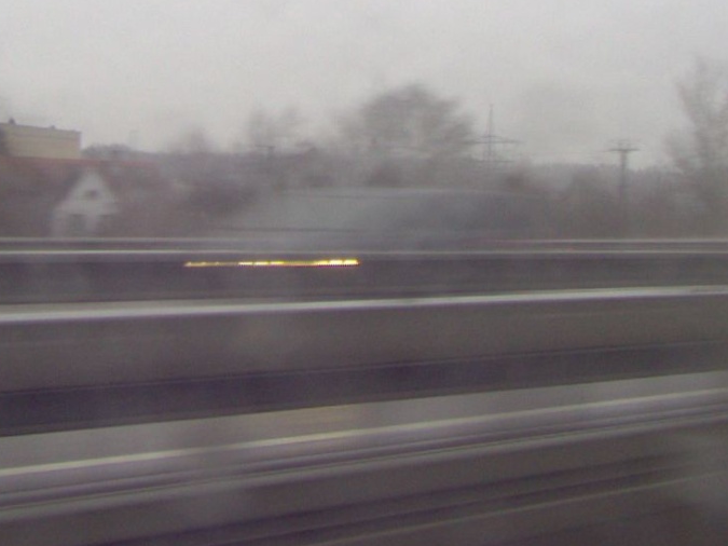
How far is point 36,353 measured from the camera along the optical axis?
8.77 feet

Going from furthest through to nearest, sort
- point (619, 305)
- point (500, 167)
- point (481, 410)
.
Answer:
1. point (500, 167)
2. point (481, 410)
3. point (619, 305)

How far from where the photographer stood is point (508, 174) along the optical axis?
54542 mm

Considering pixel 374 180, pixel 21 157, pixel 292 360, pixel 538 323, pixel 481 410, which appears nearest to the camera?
pixel 292 360

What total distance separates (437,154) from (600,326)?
44.8m

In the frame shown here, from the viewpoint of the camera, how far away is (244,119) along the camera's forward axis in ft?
190

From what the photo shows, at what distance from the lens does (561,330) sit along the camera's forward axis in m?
3.93

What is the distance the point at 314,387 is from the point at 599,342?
50.1 inches

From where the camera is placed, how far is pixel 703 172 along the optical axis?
2325 inches

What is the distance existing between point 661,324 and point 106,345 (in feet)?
7.63

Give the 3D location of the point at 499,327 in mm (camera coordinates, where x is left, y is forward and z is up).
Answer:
(-450, 3746, -176)

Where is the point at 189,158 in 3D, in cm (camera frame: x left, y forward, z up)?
(875, 5211, 549)

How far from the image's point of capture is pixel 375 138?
4974 centimetres

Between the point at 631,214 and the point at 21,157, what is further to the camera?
the point at 631,214

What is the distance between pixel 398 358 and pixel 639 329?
116cm

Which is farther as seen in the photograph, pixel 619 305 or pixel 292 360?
pixel 619 305

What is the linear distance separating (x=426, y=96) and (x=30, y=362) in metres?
55.9

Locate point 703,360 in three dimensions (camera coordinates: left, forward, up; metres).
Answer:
(-1.82, 6.15, -0.45)

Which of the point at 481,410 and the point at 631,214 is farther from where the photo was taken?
the point at 631,214

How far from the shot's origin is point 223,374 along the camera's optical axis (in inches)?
119

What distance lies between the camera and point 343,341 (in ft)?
10.8

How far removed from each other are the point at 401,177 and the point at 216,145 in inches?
413

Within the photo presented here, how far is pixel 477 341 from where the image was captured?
11.9 ft
